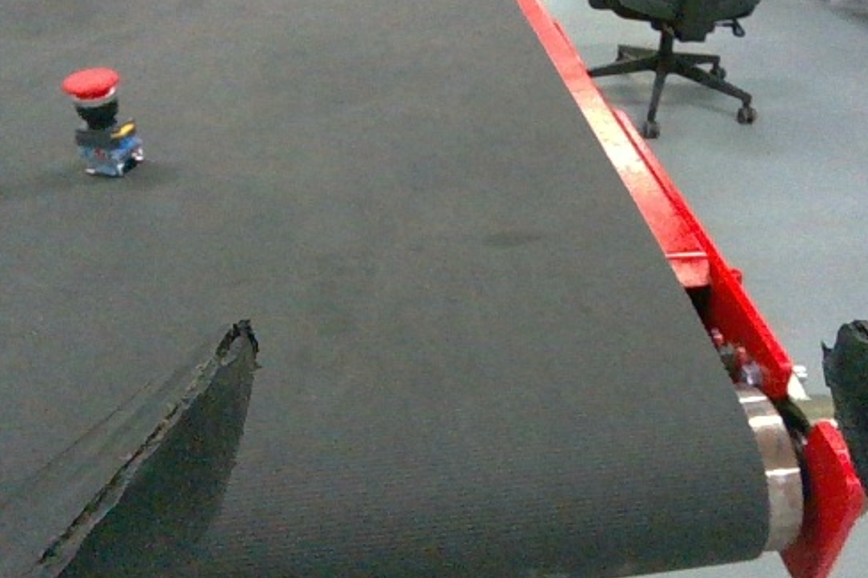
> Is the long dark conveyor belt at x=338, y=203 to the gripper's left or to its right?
left
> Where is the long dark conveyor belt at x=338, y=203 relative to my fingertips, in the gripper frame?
left 11.6 cm, down 21.2 cm, forward 37.8 cm
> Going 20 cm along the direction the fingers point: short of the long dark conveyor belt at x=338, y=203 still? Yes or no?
yes
